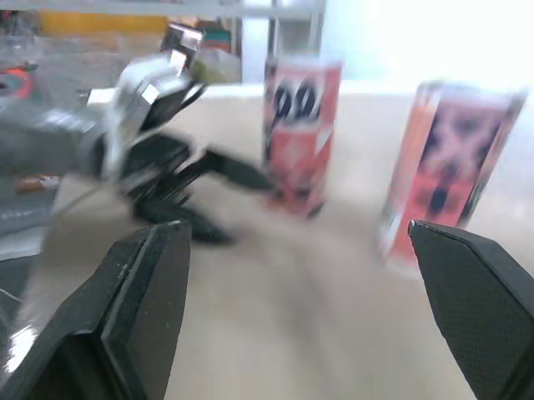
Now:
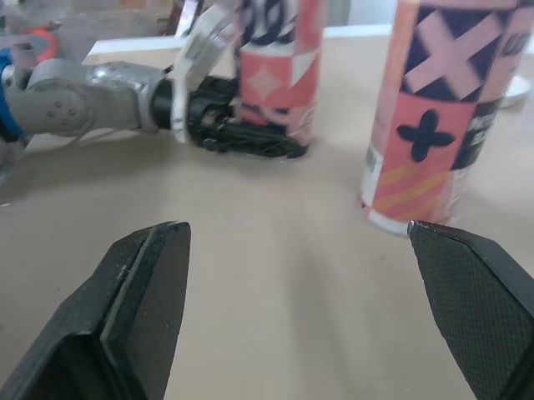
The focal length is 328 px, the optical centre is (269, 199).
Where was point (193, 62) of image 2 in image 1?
moved
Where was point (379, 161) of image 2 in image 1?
[397, 221]
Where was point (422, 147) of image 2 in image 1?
[435, 213]
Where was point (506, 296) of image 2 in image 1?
on the gripper
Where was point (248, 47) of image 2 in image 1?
[280, 125]
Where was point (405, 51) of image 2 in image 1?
[422, 142]
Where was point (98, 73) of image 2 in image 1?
moved
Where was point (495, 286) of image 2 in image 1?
on the gripper
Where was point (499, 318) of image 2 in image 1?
on the gripper
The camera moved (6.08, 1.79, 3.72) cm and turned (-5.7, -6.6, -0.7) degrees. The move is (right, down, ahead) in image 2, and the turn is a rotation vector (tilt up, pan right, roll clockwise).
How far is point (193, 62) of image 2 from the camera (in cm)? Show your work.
Same point in image 1: it moved, so can't triangulate
Depth ≈ 27.2 cm
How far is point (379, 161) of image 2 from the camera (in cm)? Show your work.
Same point in image 1: (397, 221)
Lens distortion: small
With the camera's turn undone = (397, 221) rotated by (5.7, 6.6, 0.7) degrees = (442, 190)
Disparity in x = 442 - 379 = 63 px
Pixels from centre = 442 - 269 = 173 px
Depth = (focal length * move right - pixels from centre * move ahead) / disparity = (328 * 6.08 - 173 * 3.72) / 63 = (1994.24 - 643.56) / 63 = 1350.68 / 63 = 21.4 cm
